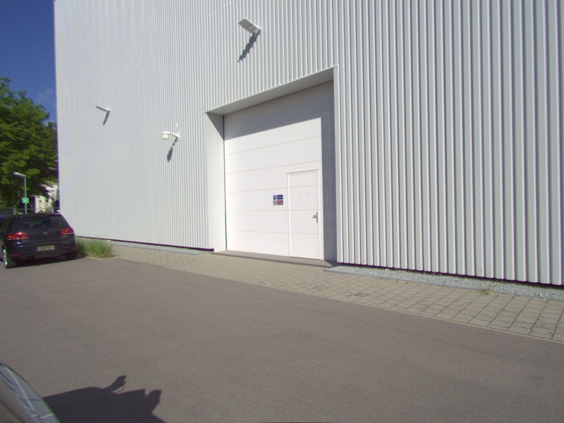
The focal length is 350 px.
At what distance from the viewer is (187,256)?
434 inches

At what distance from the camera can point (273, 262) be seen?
30.6ft

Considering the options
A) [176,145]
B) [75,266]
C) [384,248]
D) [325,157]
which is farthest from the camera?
[176,145]

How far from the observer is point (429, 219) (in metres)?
6.27

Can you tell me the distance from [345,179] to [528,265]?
3647mm

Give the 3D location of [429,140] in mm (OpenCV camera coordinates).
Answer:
(2672, -1250, 6264)

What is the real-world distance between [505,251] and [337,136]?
3.91 meters

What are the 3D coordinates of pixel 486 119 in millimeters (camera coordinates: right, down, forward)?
(3340, -1462, 5578)

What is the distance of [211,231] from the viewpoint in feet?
37.1

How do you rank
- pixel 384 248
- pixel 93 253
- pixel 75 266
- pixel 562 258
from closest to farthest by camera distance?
pixel 562 258, pixel 384 248, pixel 75 266, pixel 93 253

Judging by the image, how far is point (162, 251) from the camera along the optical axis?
12302 millimetres

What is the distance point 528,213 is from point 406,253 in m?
2.11

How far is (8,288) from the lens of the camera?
298 inches

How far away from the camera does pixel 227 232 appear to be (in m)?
11.6

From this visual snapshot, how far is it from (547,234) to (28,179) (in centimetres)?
3938

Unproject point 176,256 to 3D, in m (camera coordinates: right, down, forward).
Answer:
(-3.30, 1.36, 11.24)

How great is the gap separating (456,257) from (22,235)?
10840 mm

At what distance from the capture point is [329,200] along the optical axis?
8.64 metres

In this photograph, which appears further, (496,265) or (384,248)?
(384,248)

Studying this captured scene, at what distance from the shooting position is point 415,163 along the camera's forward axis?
6477mm

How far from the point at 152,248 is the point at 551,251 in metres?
12.2

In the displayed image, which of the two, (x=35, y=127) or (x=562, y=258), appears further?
(x=35, y=127)

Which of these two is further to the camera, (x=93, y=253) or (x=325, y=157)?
(x=93, y=253)
